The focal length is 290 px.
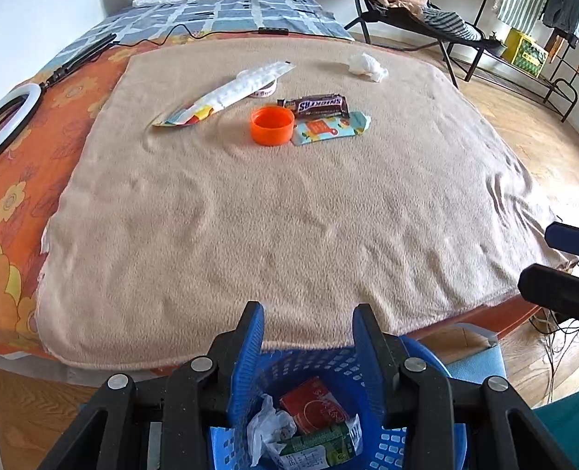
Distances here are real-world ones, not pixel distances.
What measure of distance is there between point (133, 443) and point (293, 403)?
398mm

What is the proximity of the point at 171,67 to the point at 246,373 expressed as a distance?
457mm

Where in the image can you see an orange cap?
(272,124)

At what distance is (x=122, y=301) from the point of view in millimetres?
183

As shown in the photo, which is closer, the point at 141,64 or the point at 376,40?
the point at 141,64

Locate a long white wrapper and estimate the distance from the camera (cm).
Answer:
(226, 94), 30.2 cm

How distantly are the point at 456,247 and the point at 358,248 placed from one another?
105 millimetres

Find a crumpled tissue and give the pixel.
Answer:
(368,65)

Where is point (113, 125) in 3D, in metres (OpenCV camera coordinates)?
(-0.219, -0.135, 0.285)

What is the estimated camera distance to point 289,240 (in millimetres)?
226

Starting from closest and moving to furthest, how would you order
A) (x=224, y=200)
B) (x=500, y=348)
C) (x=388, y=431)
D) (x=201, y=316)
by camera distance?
(x=201, y=316) → (x=224, y=200) → (x=388, y=431) → (x=500, y=348)

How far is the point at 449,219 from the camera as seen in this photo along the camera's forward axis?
0.26 metres

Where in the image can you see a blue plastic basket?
[416, 354]

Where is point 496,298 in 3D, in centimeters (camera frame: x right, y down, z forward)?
(20.5, 6.3, 22.4)

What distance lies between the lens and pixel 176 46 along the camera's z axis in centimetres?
41.2

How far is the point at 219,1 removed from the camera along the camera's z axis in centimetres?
82.6

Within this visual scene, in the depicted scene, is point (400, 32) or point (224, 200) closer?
point (224, 200)

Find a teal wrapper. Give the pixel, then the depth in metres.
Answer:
(333,129), 0.298 metres

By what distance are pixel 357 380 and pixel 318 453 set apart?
0.13 meters

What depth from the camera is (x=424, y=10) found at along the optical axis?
88.4 centimetres

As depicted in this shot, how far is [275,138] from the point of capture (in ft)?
0.89

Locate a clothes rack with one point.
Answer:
[569, 10]

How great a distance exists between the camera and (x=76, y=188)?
22.9 centimetres
